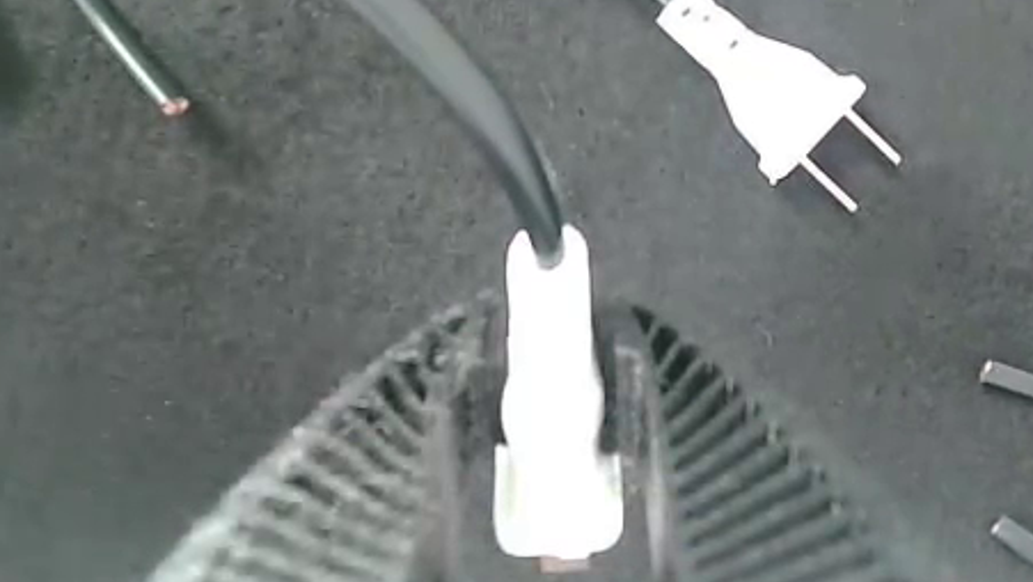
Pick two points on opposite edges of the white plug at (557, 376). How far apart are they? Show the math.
True size ≈ 3.3 cm
Opposite edges: (557, 264), (557, 557)
Size in the image = 557 - 264 = 293 px
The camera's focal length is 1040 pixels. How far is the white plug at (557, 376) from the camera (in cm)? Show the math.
Depth = focal length × true size / size in the image = 1040 × 3.3 / 293 = 11.7 cm
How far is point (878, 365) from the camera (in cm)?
19.4
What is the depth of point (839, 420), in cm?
19.3
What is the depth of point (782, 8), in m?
0.203
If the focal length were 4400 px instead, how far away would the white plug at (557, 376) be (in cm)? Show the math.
Depth = focal length × true size / size in the image = 4400 × 3.3 / 293 = 49.6 cm
